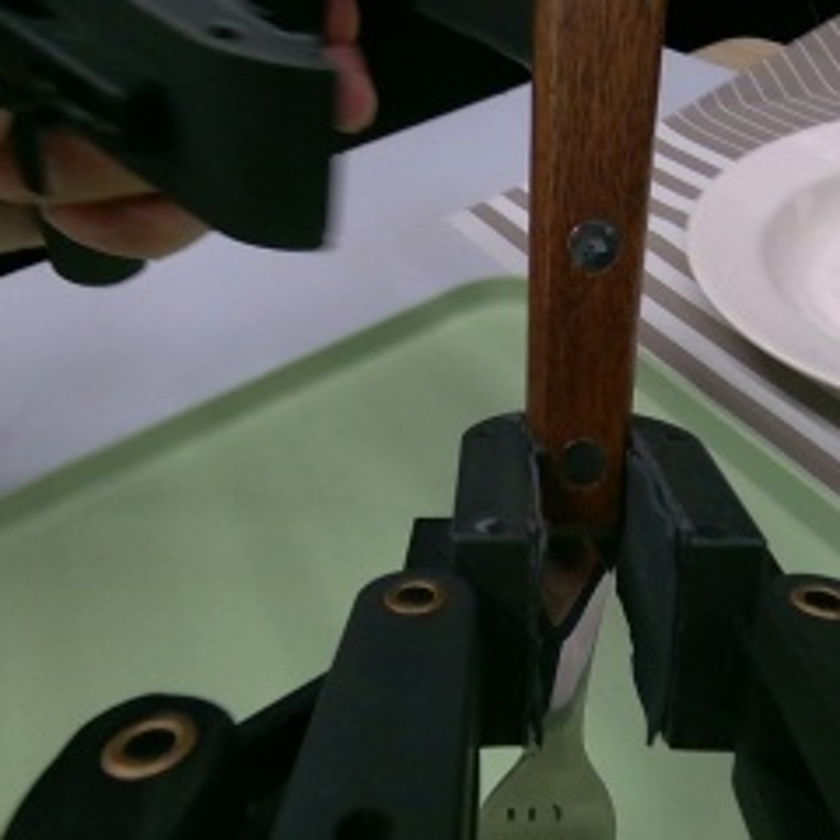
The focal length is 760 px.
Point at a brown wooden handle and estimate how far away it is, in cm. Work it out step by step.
Pixel: (596, 40)
Endpoints: (528, 264), (640, 266)
Span in pixels = sqrt((640 - 528)**2 + (266 - 264)**2) = 112 px
Physical span ~ 1.2 cm
Depth = focal length * physical span / span in pixels = 760 * 1.2 / 112 = 8.1 cm
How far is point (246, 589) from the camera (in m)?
0.254
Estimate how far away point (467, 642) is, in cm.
6.3
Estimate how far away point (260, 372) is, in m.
0.342
